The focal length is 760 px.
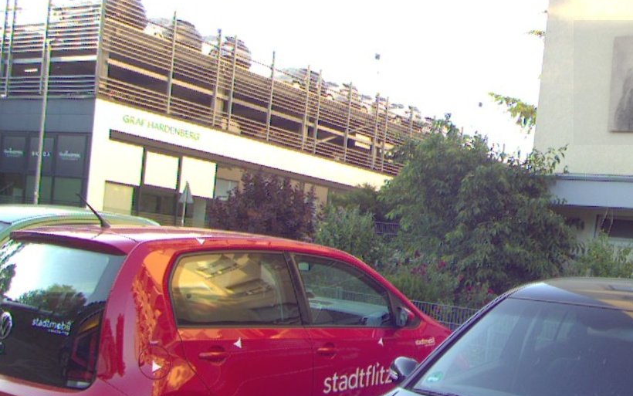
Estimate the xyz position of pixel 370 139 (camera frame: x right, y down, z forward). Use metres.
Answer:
(3.43, -3.47, 48.10)

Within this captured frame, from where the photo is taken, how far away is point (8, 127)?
33.1 meters

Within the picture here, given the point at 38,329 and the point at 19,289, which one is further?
the point at 19,289

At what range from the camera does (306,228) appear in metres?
14.1

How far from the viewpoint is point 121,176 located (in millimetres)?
30792

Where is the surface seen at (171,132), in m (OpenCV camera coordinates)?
(-5.54, -2.39, 32.18)

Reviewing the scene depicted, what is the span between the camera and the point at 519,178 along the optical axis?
12.7 metres

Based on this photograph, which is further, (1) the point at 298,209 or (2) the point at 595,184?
(1) the point at 298,209

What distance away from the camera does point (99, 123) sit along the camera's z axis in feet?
98.6

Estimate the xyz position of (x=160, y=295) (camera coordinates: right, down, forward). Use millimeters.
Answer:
(-744, 462, 3859)

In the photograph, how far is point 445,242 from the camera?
12.8 metres

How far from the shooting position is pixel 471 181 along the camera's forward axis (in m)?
12.3

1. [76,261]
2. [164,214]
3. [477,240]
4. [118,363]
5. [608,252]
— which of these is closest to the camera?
[118,363]

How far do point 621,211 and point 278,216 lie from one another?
610 centimetres

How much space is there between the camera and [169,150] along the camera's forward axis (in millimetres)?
32249

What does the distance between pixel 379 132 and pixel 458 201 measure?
2946cm

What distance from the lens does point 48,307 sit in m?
3.96

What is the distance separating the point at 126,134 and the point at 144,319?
91.3ft

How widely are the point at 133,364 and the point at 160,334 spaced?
19cm

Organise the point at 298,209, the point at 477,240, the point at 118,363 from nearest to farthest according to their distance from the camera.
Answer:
the point at 118,363 → the point at 477,240 → the point at 298,209

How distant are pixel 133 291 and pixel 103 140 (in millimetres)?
27255

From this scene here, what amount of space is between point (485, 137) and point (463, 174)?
0.99 meters

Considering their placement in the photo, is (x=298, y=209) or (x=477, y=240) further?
(x=298, y=209)
